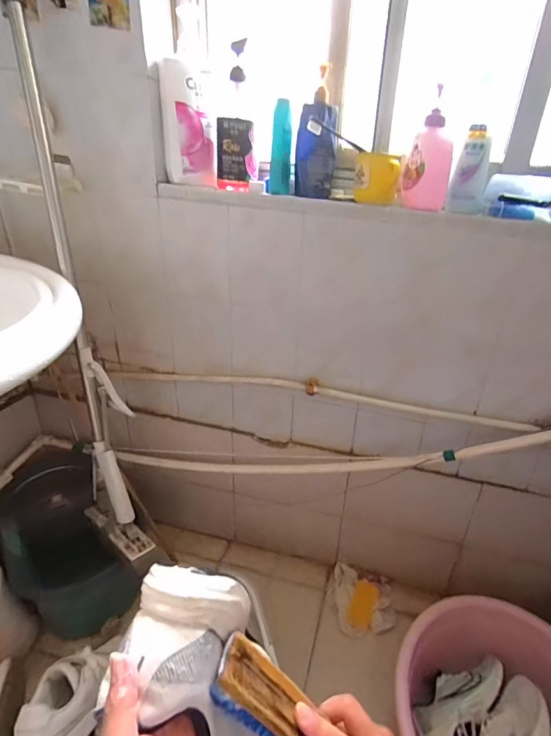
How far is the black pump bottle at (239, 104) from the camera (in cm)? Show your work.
Edges: (238, 38), (237, 189)
Physical span: about 28.0 cm
Span in pixels = sqrt((238 - 237)^2 + (189 - 38)^2) = 151 px
Focal length: about 380 px
Depth = focal length * physical span / span in pixels = 380 * 28.0 / 151 = 70.5 cm
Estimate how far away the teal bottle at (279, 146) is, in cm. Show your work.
Edges: (282, 97), (279, 195)
Physical span: about 18.3 cm
Span in pixels = sqrt((282 - 279)^2 + (195 - 97)^2) = 98 px
Depth = focal length * physical span / span in pixels = 380 * 18.3 / 98 = 71.0 cm
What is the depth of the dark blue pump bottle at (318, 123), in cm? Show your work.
Edges: (326, 63), (311, 198)
Physical span: about 24.9 cm
Span in pixels = sqrt((326 - 311)^2 + (198 - 63)^2) = 136 px
Depth = focal length * physical span / span in pixels = 380 * 24.9 / 136 = 69.6 cm
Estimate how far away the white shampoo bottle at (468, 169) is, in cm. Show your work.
Edges: (481, 124), (461, 213)
Physical span: about 15.9 cm
Span in pixels = sqrt((481 - 461)^2 + (213 - 124)^2) = 91 px
Depth = focal length * physical span / span in pixels = 380 * 15.9 / 91 = 66.4 cm
